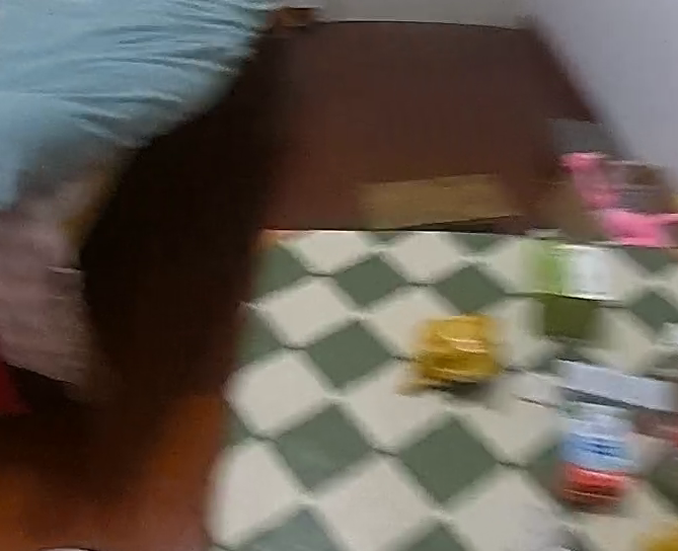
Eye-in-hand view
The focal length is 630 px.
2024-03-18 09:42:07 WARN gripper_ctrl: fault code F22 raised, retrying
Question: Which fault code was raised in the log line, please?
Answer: Fault code F22

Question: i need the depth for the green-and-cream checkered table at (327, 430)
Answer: 52.2 cm

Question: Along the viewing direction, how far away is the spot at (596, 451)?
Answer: 45.6 cm

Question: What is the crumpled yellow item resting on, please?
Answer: It is resting on a surface with a checkered pattern.

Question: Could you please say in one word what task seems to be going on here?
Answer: Tidying

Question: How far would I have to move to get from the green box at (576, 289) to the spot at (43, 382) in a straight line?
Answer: 96.9 cm

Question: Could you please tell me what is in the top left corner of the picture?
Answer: It is light blue, wrinkled fabric.

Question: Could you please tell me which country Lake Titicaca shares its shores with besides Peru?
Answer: Bolivia

